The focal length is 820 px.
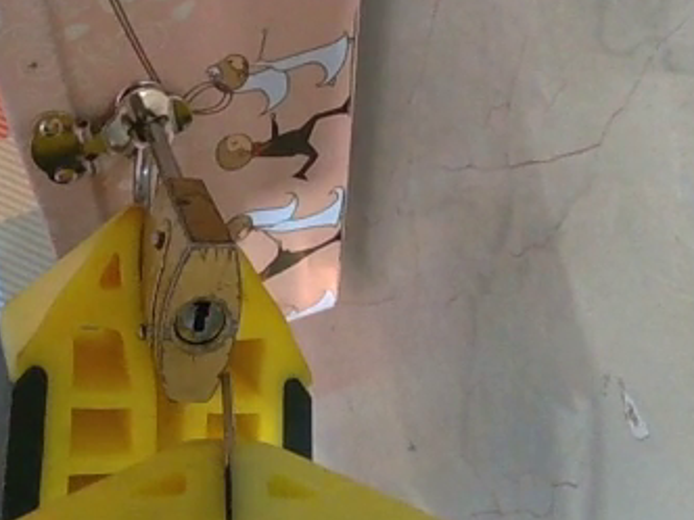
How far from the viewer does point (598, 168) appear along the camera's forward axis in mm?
149

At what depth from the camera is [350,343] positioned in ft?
1.065

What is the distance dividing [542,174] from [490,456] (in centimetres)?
10.1

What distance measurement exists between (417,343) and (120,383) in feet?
0.445

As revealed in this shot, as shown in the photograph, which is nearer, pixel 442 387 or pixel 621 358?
pixel 621 358

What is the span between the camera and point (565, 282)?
172 millimetres

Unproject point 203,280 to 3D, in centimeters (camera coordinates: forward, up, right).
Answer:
(12.9, -0.3, -2.3)

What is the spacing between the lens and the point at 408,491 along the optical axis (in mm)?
319

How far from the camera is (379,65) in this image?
21.3 centimetres

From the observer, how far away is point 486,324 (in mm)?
212

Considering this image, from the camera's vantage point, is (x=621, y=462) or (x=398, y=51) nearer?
(x=621, y=462)

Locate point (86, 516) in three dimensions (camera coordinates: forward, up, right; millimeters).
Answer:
(73, -23, -23)

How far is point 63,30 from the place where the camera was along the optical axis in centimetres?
14.5

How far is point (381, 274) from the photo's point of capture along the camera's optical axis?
266 mm

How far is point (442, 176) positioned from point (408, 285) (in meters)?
0.053

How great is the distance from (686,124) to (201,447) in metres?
0.086

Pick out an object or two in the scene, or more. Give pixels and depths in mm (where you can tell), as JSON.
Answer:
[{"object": "thin silvery key", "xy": [224, 402]}, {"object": "small brass padlock", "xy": [195, 320], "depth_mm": 131}]

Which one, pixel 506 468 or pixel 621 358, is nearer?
pixel 621 358
